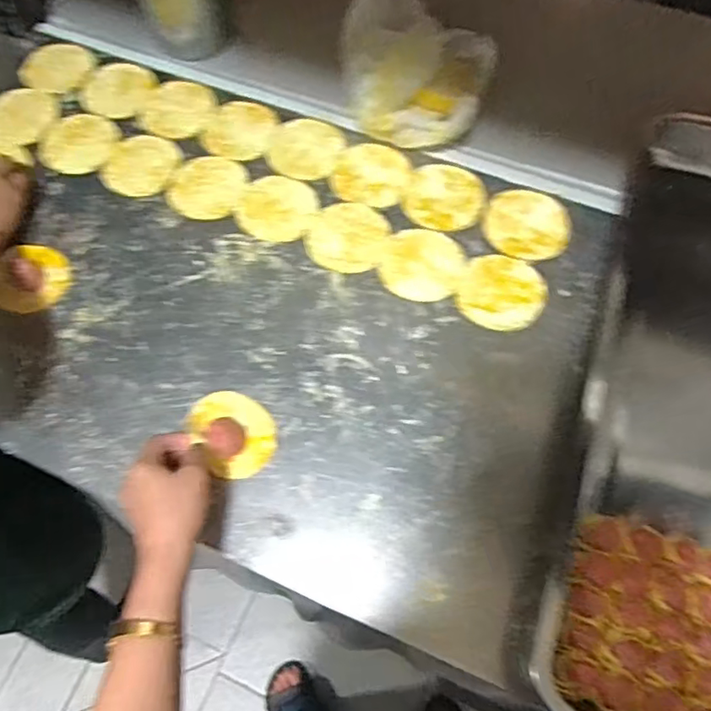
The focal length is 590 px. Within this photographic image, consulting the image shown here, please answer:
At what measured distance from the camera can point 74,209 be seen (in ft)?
2.127

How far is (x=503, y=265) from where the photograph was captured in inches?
24.96

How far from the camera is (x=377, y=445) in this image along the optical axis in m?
0.546

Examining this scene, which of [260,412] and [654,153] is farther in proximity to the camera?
[654,153]

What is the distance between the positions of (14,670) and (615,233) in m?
1.364

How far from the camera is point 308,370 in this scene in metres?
0.577

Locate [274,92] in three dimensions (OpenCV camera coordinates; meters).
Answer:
(-0.097, -0.310, 0.718)

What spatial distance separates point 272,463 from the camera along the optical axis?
532mm

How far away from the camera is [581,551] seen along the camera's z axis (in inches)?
18.83

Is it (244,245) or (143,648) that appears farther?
(244,245)

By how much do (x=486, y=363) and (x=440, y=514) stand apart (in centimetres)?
15.5

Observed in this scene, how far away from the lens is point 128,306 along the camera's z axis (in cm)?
60.0

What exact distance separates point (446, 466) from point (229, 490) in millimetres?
196

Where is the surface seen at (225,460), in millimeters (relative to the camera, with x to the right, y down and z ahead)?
(-117, 95, 521)

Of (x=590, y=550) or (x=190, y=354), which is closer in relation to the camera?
(x=590, y=550)

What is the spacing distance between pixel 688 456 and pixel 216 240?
87.8 centimetres

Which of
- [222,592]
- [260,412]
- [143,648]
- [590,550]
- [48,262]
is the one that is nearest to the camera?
[143,648]

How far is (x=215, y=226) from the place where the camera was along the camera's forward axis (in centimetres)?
64.2

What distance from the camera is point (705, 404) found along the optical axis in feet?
3.289

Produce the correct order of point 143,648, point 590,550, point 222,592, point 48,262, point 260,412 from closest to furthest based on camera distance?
point 143,648
point 590,550
point 260,412
point 48,262
point 222,592

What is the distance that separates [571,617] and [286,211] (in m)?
0.469

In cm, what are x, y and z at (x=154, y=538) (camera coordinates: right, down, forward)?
(-14.7, 13.3, 41.5)

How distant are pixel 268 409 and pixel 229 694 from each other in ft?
2.920
